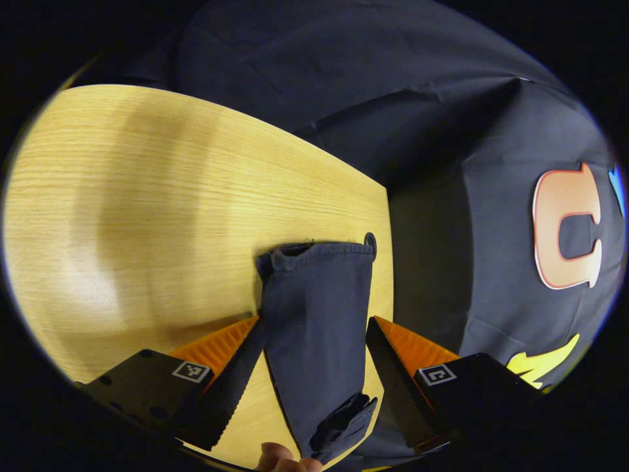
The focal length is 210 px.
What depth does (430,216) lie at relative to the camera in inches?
15.28

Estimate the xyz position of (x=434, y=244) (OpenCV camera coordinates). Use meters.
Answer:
(0.250, 0.020, 0.386)

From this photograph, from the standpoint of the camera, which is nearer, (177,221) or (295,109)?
(177,221)

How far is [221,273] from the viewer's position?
13.1 centimetres

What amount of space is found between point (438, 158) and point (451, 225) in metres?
0.160

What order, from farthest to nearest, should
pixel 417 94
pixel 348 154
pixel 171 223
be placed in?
pixel 348 154 > pixel 417 94 > pixel 171 223

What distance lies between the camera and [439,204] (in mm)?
371

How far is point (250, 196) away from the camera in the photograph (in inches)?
6.22

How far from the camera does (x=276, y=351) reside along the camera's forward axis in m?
0.155

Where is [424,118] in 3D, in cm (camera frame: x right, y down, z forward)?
(22.3, -27.7, 32.6)

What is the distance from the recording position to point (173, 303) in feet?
0.325

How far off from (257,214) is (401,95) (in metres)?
0.373

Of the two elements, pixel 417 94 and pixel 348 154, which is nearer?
pixel 417 94

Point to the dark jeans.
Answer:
(314, 308)

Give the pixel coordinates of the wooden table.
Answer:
[135,216]

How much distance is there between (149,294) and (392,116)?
47.1 centimetres

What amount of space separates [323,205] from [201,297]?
171 mm

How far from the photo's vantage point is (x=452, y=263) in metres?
0.358

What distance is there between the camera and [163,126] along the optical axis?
9.5 centimetres
